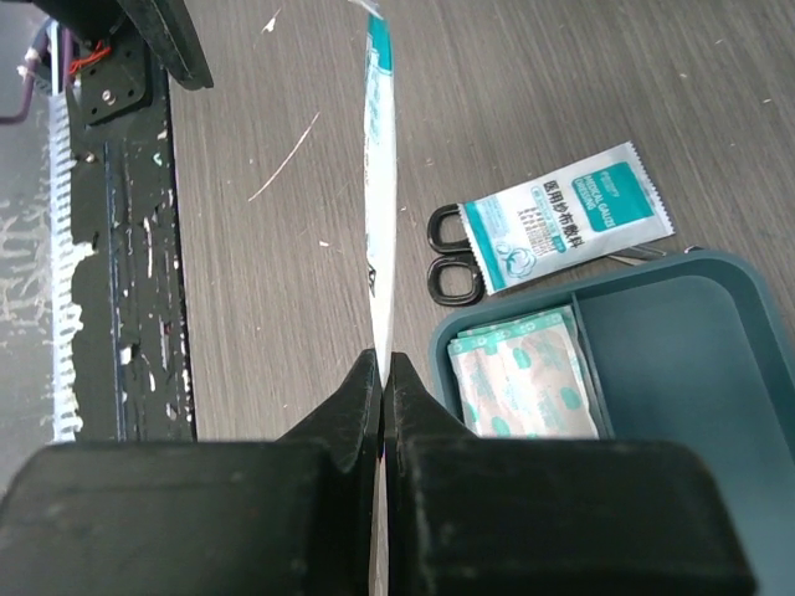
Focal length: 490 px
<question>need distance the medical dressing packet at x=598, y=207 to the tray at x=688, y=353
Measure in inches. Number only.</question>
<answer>3.4</answer>
